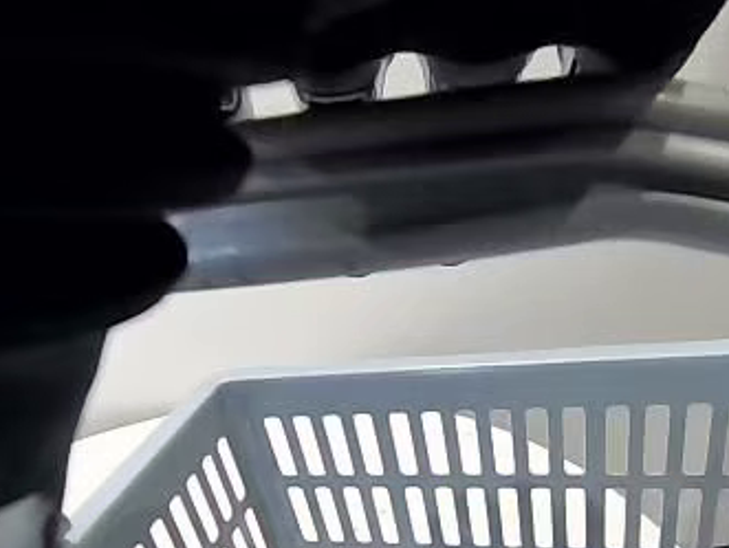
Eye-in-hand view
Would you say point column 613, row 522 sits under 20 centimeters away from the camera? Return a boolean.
False
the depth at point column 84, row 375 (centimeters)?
6.4 centimeters
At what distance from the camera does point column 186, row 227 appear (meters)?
0.083 meters
